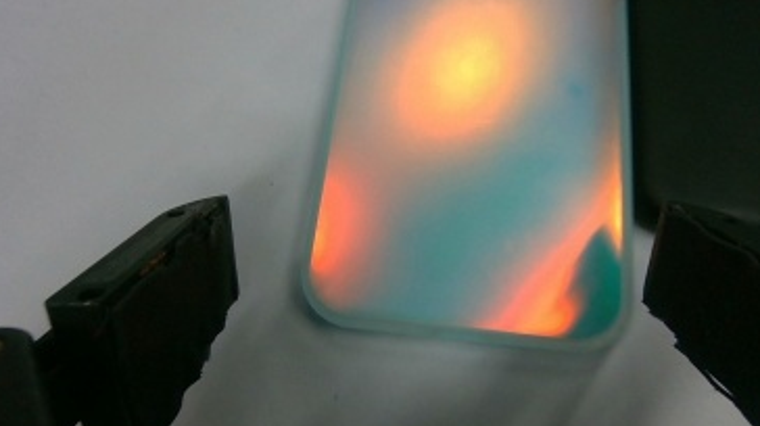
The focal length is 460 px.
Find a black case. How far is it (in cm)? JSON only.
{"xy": [735, 11], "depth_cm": 11.7}
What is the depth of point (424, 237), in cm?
11.3
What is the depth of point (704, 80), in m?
0.112
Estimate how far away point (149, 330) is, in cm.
6.4
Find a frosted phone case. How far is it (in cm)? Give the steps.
Position in the image: (468, 247)
Edge pixels: (328, 148), (623, 148)
Apparent span = 623 − 328 = 295 px
True span ≈ 7.7 cm
Depth = focal length × true span ÷ apparent span = 460 × 7.7 ÷ 295 = 12.0 cm
